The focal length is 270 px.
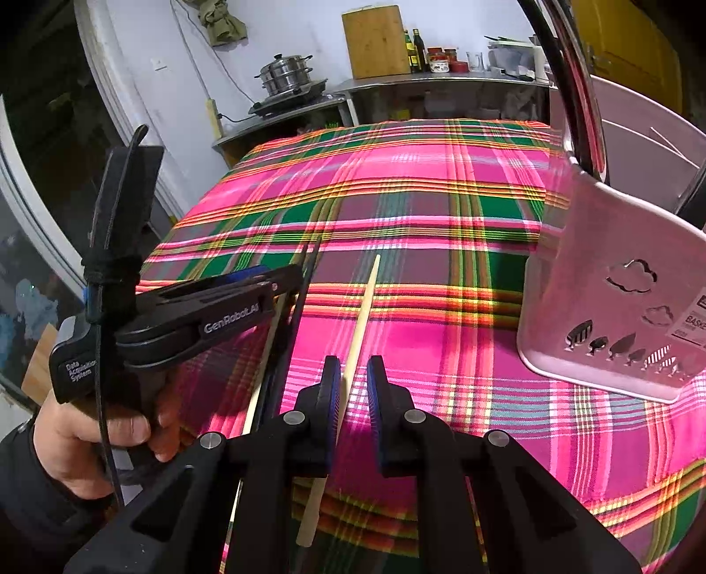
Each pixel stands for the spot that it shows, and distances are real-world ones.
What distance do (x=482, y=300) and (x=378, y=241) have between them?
0.096m

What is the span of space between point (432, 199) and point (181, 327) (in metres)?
0.224

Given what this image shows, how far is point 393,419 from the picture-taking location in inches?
3.17

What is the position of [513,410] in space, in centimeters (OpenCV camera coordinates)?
(8.3, 5.8, 11.1)

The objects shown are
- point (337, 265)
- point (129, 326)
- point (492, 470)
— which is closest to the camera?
point (492, 470)

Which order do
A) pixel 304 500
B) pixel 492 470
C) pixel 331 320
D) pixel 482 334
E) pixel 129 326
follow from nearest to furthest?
pixel 492 470 → pixel 129 326 → pixel 304 500 → pixel 482 334 → pixel 331 320

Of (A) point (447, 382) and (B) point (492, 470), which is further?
(A) point (447, 382)

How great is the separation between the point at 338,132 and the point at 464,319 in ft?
1.513

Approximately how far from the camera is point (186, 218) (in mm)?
392

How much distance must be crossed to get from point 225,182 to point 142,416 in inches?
18.60

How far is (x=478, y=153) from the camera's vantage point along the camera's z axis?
280 millimetres

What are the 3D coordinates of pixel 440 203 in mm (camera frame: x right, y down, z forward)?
(81, -83, 226)

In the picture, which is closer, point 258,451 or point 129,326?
point 258,451

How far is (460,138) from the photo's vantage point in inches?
12.81

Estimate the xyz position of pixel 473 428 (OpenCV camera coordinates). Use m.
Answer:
(0.061, 0.065, 0.113)

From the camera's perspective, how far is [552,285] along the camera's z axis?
0.093 metres

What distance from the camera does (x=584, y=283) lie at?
7.3cm

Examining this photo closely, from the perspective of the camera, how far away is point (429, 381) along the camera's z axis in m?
0.136

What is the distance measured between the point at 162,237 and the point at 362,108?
175.8 centimetres

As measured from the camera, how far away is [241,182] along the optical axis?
0.420 meters

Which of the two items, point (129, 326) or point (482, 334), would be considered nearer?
point (129, 326)

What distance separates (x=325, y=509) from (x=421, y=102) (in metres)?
1.539

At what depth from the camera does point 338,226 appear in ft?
0.802
